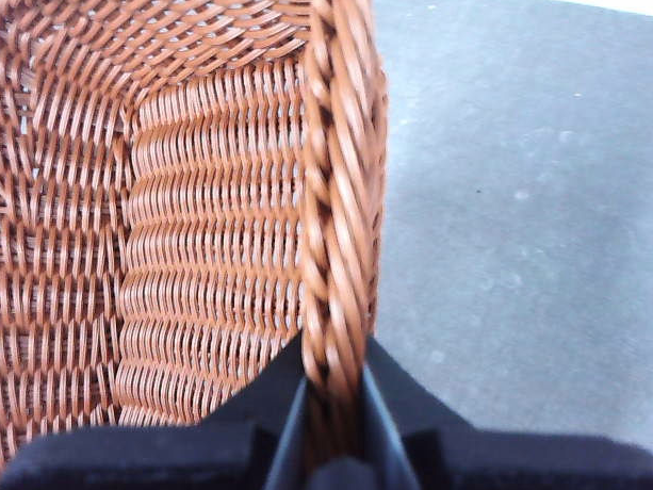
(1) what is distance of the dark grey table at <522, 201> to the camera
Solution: The dark grey table at <522, 201> sits 0.470 m from the camera.
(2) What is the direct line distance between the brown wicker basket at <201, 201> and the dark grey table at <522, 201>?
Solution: Going straight from the brown wicker basket at <201, 201> to the dark grey table at <522, 201> covers 0.357 m.
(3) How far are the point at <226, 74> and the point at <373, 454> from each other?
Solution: A straight line from the point at <226, 74> to the point at <373, 454> would be 0.172 m long.
